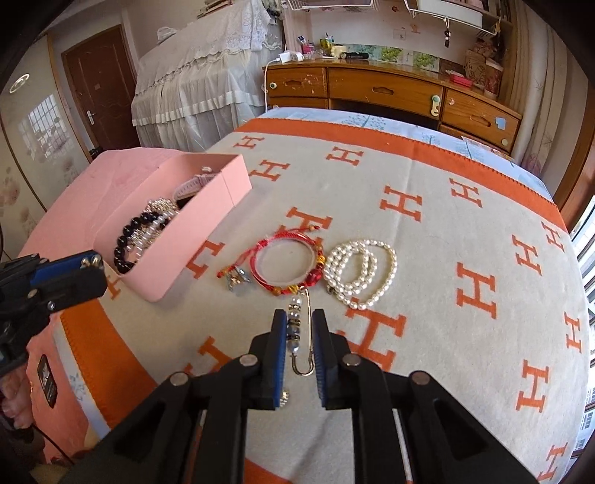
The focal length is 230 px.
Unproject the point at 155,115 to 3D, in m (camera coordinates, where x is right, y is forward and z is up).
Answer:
(-1.097, 1.245, 1.081)

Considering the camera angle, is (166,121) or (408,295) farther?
(166,121)

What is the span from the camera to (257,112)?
1067 mm

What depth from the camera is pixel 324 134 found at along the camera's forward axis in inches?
13.36

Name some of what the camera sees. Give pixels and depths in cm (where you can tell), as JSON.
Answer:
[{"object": "red cord bracelet", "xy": [286, 261]}, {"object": "beaded pin brooch", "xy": [298, 328], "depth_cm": 12.9}, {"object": "orange-and-cream H-pattern blanket", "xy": [446, 231], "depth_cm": 19.3}, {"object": "small charm", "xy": [236, 277], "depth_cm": 17.9}, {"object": "pearl bracelet", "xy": [359, 274]}]

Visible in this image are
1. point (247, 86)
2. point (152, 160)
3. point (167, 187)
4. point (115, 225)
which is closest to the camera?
point (115, 225)

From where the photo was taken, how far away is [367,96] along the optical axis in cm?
74.4

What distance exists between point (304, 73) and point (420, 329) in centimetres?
107.6

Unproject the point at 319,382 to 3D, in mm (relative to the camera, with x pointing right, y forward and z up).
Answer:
(8, 77, -48)

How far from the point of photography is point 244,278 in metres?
0.179

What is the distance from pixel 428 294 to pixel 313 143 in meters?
0.275

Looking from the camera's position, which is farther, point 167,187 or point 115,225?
point 167,187

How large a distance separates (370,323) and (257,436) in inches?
4.40

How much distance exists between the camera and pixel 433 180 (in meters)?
0.244

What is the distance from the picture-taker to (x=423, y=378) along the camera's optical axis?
63mm

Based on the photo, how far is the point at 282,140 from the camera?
0.339m

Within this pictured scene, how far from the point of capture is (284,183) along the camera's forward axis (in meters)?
0.262

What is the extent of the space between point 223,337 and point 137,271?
3.51 inches
